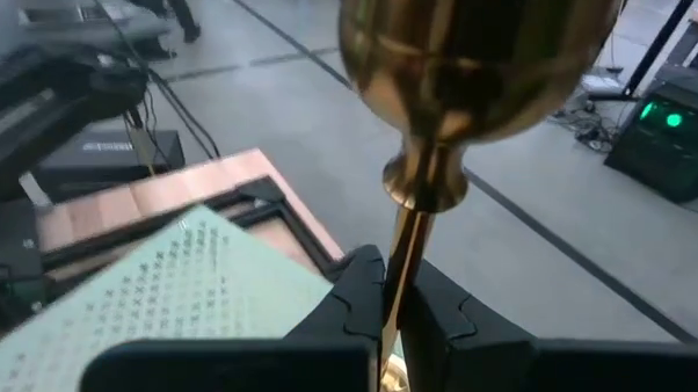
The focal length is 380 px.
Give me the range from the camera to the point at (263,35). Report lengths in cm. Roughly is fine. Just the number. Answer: 306
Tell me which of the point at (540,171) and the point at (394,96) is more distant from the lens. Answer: point at (540,171)
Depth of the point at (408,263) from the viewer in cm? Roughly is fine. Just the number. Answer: 8
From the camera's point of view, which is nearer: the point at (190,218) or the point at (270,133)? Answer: point at (190,218)
